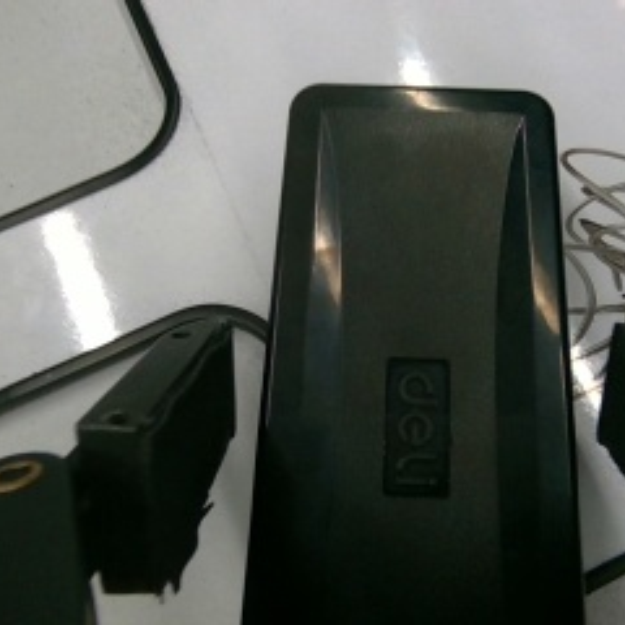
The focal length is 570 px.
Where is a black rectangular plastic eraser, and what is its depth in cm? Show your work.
Position in the image: (410, 352)
Edge pixels: (266, 354), (566, 354)
Apparent size = 566 - 266 = 300 px
True size ≈ 4.8 cm
Depth = focal length × true size / apparent size = 570 × 4.8 / 300 = 9.1 cm
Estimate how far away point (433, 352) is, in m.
0.090
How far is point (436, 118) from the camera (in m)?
0.102
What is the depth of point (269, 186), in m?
0.132
